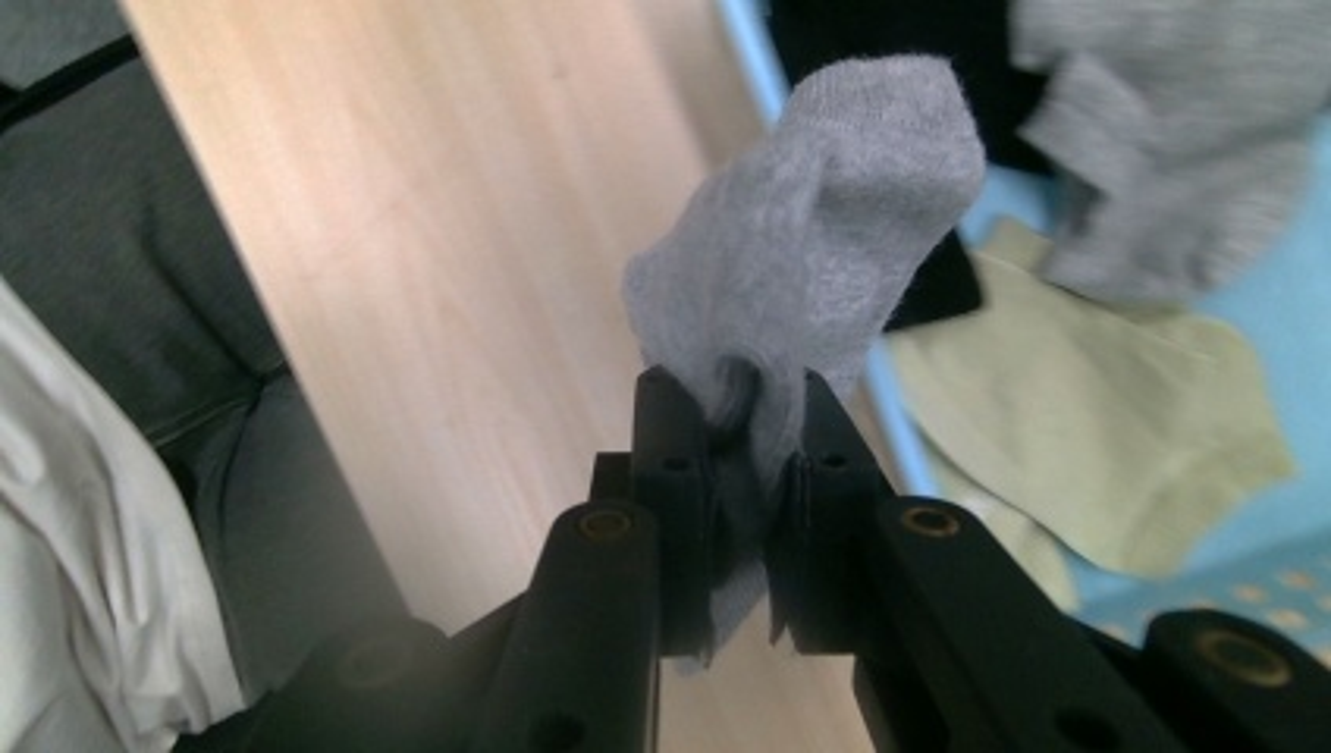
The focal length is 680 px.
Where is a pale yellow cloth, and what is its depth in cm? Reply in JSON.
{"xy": [1093, 406], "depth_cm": 23.4}
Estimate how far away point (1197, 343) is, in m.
0.232
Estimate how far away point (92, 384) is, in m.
0.353
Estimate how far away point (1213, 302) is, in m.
0.236
